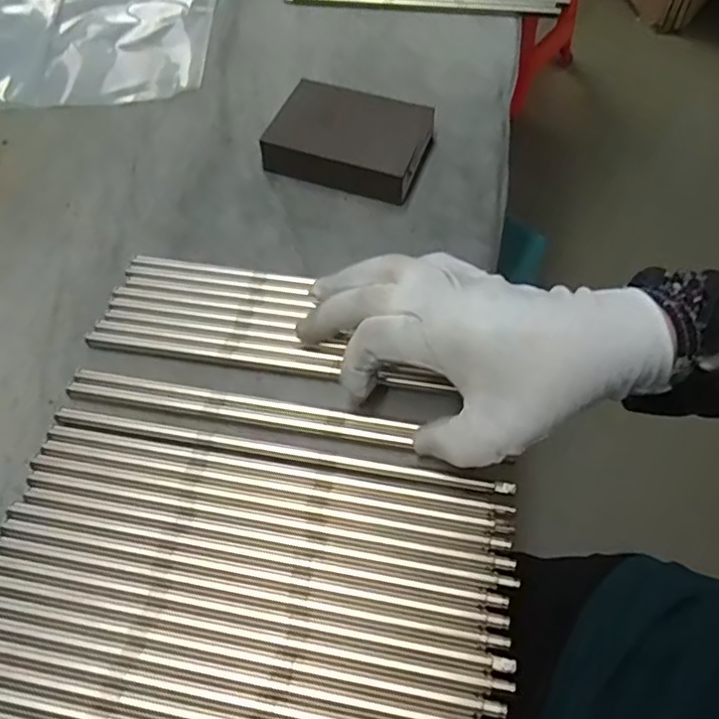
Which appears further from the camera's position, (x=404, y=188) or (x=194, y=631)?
(x=404, y=188)

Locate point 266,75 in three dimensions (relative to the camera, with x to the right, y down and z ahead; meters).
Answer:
(-0.071, -0.217, 0.456)

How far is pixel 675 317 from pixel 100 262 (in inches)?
12.22

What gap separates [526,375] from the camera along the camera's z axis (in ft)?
0.799

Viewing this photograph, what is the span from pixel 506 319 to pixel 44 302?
0.262 meters

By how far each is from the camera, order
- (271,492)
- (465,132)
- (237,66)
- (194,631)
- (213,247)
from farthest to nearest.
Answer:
(237,66)
(465,132)
(213,247)
(271,492)
(194,631)

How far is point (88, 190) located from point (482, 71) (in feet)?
0.981

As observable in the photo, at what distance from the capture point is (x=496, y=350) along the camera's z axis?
0.246 metres

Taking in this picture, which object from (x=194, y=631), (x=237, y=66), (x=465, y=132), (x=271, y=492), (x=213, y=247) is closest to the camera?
(x=194, y=631)

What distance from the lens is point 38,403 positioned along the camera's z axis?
0.310m

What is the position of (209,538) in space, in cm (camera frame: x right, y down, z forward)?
(-6.7, 8.0, 26.7)

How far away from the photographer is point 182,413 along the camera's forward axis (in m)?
0.301

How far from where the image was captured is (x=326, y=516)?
270 millimetres

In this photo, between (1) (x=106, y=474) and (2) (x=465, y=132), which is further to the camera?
(2) (x=465, y=132)

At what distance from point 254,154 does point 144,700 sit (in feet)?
1.060

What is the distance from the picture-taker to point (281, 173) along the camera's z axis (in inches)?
15.58

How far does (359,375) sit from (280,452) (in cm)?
5.5

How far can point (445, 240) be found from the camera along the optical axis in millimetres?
367

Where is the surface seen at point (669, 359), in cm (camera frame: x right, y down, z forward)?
(12.8, 0.0, 24.5)

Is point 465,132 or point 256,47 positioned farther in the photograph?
point 256,47

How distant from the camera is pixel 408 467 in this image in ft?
0.924

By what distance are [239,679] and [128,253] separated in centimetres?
24.8

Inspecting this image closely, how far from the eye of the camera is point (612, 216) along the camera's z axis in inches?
57.83
